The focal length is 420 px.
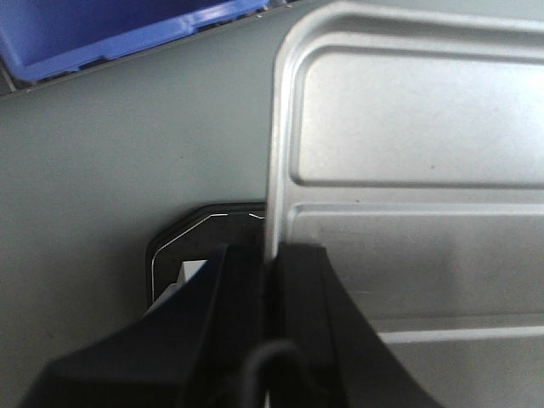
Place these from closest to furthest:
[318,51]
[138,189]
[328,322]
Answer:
1. [328,322]
2. [318,51]
3. [138,189]

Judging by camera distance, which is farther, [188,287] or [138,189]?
[138,189]

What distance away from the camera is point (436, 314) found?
148mm

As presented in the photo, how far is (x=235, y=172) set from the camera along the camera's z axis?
0.927m

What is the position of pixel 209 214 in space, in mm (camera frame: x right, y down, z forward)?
(-116, 67, 924)

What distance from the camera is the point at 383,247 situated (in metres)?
0.136

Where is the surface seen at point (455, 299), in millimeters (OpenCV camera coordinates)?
(68, 41, 148)

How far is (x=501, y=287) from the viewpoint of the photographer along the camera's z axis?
5.95 inches

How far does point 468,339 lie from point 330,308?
10.5 centimetres

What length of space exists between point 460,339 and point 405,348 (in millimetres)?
21

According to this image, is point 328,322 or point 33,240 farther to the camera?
point 33,240

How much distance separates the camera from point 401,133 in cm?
12.7

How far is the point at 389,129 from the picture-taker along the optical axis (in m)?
0.126

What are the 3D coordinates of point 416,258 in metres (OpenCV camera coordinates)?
(0.051, 0.025, 0.140)

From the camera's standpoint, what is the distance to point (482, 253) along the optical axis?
145 mm

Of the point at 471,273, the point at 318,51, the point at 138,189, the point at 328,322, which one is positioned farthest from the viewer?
the point at 138,189

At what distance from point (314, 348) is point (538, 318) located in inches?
5.05

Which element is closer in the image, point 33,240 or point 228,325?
point 228,325

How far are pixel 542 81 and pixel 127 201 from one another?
0.861 metres

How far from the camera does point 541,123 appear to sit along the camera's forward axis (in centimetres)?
13.8

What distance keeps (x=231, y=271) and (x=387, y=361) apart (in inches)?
1.74

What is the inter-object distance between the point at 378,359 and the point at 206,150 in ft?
2.774

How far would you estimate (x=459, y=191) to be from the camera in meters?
0.137
